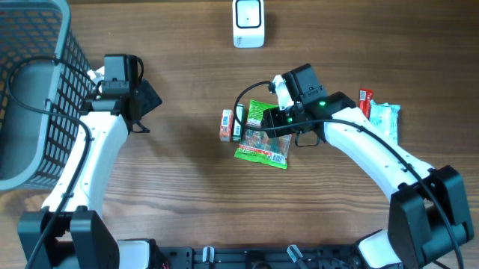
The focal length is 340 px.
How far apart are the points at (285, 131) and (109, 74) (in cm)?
37.9
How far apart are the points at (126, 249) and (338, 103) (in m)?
0.44
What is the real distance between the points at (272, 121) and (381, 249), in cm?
32.6
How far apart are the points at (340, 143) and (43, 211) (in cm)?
43.8
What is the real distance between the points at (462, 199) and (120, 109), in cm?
50.3
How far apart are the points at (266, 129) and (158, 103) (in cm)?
25.7
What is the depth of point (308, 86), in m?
0.64
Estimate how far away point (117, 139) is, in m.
0.54
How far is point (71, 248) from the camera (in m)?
0.45
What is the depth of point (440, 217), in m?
0.46
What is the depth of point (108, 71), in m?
0.61
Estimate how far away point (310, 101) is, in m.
0.65
